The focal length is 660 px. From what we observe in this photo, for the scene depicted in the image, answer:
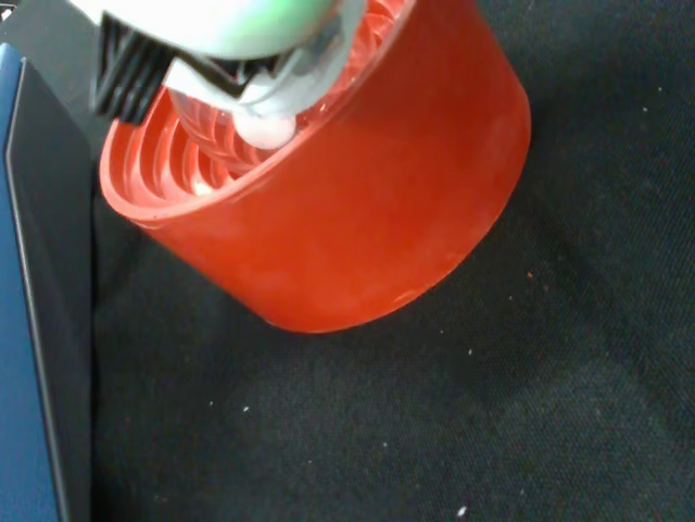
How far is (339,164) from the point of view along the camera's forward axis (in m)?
0.121

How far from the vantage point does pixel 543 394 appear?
11.8 centimetres

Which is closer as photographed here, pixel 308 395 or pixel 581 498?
pixel 581 498

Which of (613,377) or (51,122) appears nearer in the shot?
(613,377)

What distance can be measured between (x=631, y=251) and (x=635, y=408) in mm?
31

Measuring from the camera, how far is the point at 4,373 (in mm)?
152

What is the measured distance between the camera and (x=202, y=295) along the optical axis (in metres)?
0.196

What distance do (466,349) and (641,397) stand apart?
0.034 metres

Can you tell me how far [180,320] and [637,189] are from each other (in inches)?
5.02

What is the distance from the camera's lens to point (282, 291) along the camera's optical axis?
14.5 cm

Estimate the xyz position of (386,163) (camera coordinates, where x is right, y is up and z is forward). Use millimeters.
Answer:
(7, 19, 125)

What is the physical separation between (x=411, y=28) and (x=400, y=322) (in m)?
0.062

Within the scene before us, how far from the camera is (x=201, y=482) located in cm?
15.4

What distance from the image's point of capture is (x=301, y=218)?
12.6cm

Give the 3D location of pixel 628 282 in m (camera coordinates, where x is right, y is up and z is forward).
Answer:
(0.050, -0.004, 0.121)

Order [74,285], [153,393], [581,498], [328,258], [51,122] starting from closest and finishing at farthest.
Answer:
[581,498], [328,258], [153,393], [74,285], [51,122]

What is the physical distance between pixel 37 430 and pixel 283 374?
5.6cm

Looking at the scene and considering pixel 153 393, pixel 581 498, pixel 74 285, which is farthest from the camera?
pixel 74 285

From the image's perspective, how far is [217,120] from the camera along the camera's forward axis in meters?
0.155

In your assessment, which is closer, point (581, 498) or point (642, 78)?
point (581, 498)

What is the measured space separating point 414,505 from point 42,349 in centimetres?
10.3

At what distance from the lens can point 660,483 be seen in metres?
0.100

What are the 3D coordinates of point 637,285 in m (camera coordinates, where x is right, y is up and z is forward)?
(0.051, -0.004, 0.120)
